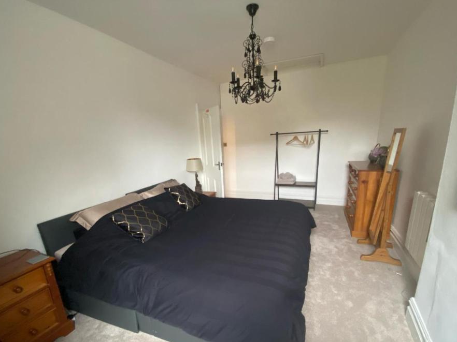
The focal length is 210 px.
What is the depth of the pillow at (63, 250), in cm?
187.1
